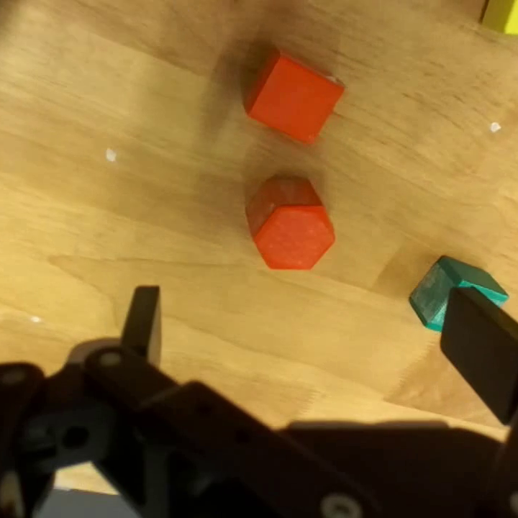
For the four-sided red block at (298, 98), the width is 3.4 cm.
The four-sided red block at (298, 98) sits 21.7 cm from the camera.
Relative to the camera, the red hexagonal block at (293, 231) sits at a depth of 23.7 cm.
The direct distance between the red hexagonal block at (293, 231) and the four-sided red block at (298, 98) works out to 5.7 cm.
